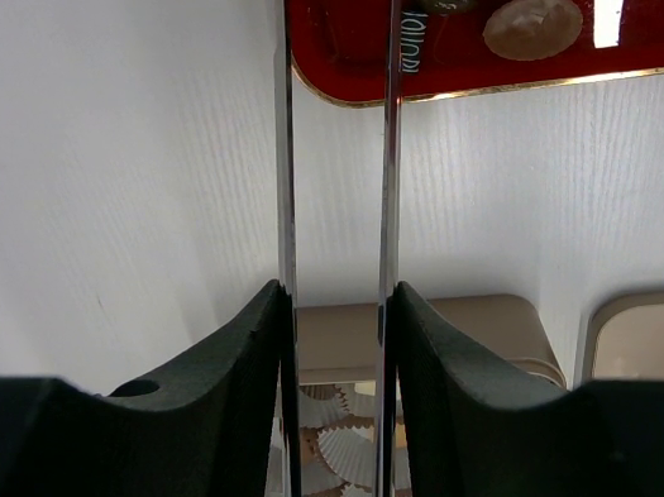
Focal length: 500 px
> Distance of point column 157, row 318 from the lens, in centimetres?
The depth is 31 centimetres.
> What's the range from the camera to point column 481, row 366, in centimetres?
Somewhere near 8 centimetres.
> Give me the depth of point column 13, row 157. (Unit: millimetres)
The depth is 265 millimetres.
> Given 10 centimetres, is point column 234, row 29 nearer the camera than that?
no
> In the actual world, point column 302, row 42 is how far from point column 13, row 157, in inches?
Estimated: 7 inches.
